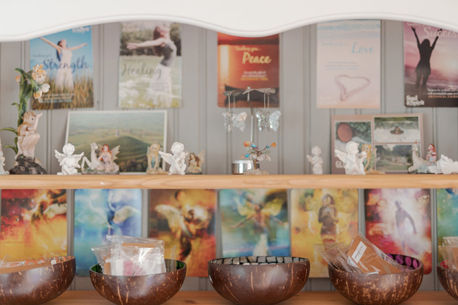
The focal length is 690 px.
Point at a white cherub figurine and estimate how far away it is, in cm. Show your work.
Pixel: (352, 159)
Edges: (346, 143), (358, 174)
Apparent span = √((358 - 346)² + (174 - 143)²) = 33 px
Physical span ≈ 4.4 cm
Distance = focal length · physical span / apparent span = 690 · 4.4 / 33 = 92.0 cm
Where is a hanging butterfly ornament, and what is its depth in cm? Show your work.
Pixel: (267, 115)
Edges: (265, 88), (269, 130)
Apparent span = √((269 - 265)² + (130 - 88)²) = 42 px
Physical span ≈ 5.9 cm
Distance = focal length · physical span / apparent span = 690 · 5.9 / 42 = 96.9 cm
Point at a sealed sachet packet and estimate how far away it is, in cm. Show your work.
Pixel: (372, 257)
Edges: (350, 245), (399, 272)
Apparent span = √((399 - 350)² + (272 - 245)²) = 56 px
Physical span ≈ 7.6 cm
Distance = focal length · physical span / apparent span = 690 · 7.6 / 56 = 93.6 cm
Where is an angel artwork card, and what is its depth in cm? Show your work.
Pixel: (186, 225)
Edges: (170, 189), (206, 276)
Apparent span = √((206 - 170)² + (276 - 189)²) = 94 px
Physical span ≈ 13.7 cm
Distance = focal length · physical span / apparent span = 690 · 13.7 / 94 = 100.6 cm
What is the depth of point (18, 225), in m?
1.012
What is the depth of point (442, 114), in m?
1.004
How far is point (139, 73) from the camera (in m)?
1.020
